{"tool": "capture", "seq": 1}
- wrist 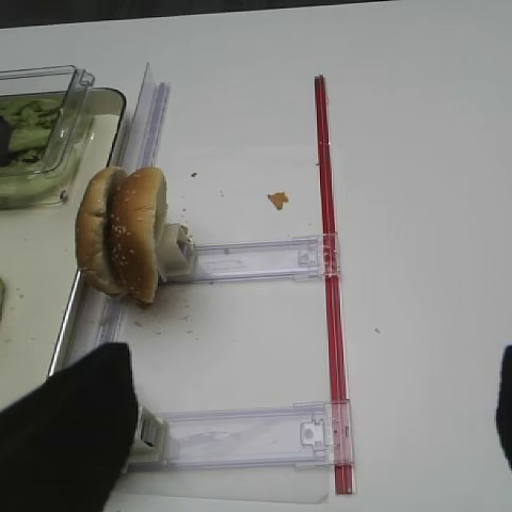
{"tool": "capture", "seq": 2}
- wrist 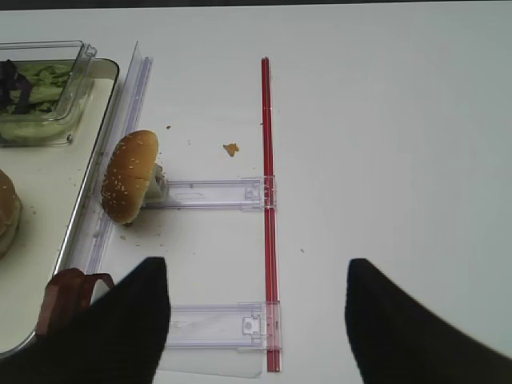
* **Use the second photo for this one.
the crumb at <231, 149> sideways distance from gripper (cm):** left: 2.8
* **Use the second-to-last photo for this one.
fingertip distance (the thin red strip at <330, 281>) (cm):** 27.5
